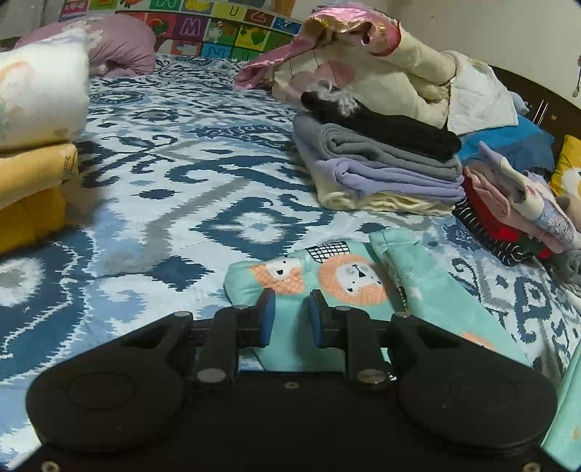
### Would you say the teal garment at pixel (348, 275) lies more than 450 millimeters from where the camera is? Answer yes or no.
no

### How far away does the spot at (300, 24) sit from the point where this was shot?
1191 millimeters

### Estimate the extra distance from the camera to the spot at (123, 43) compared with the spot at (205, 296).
435 millimeters

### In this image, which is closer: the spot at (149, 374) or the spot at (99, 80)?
the spot at (149, 374)

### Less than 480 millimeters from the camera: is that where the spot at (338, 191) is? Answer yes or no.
yes

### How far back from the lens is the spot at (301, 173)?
342 millimeters

